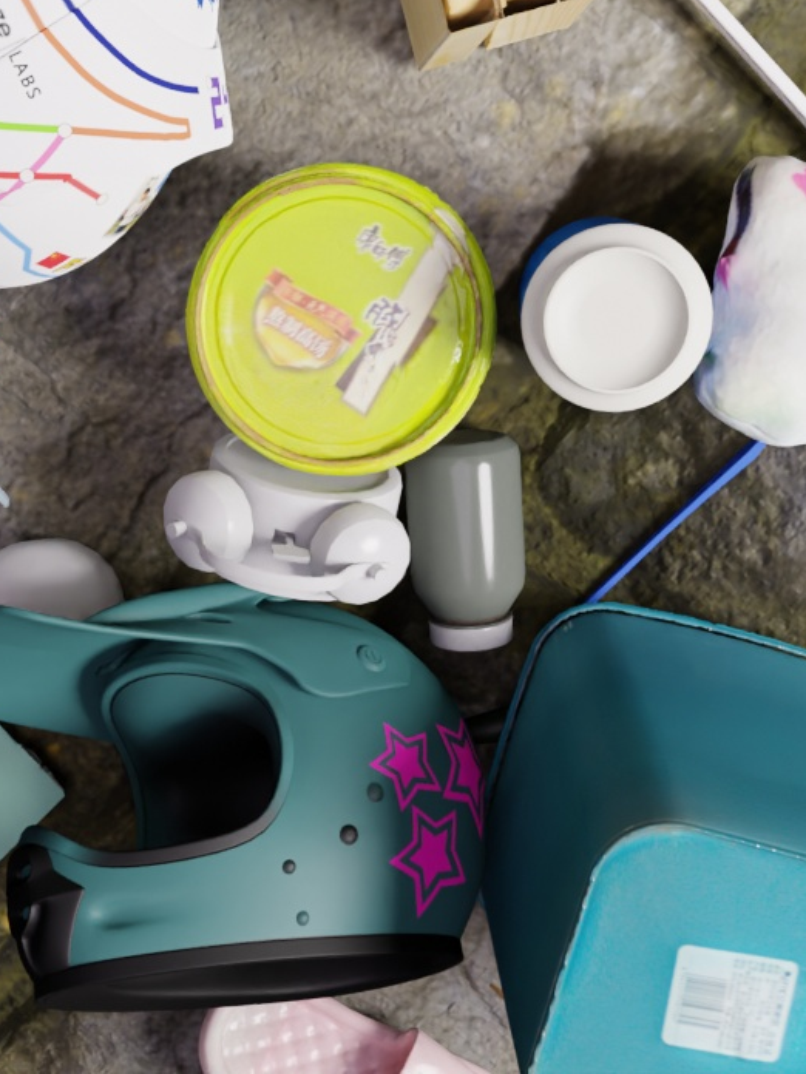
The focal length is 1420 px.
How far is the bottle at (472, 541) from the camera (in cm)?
73.7
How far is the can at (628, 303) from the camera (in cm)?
65.7
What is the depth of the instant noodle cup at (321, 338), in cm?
70.0
